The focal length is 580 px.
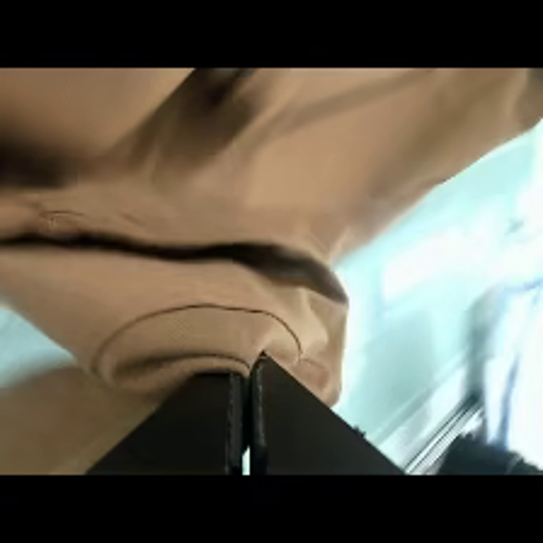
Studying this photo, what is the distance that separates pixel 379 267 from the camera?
48.4 centimetres

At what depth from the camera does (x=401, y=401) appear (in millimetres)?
562

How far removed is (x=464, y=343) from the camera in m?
0.653

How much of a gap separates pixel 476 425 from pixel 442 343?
15.7 cm

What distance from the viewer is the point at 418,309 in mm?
555

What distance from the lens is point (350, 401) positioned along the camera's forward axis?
0.492m

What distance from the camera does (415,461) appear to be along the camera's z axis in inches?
23.85

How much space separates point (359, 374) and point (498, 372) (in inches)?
11.75

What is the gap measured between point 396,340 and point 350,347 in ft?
0.254

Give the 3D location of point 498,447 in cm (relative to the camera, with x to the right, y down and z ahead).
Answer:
(26.1, 17.8, 62.0)

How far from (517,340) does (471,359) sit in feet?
0.274

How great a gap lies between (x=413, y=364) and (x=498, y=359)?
0.201m

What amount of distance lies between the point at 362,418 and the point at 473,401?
259 millimetres

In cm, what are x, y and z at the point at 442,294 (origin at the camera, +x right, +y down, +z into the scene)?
(19.1, 1.4, 58.8)

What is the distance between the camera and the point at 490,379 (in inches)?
28.00

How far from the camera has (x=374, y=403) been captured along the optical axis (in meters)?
0.525

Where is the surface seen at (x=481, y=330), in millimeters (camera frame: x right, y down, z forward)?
(268, 59, 685)

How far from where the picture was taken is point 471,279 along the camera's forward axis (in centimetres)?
63.3
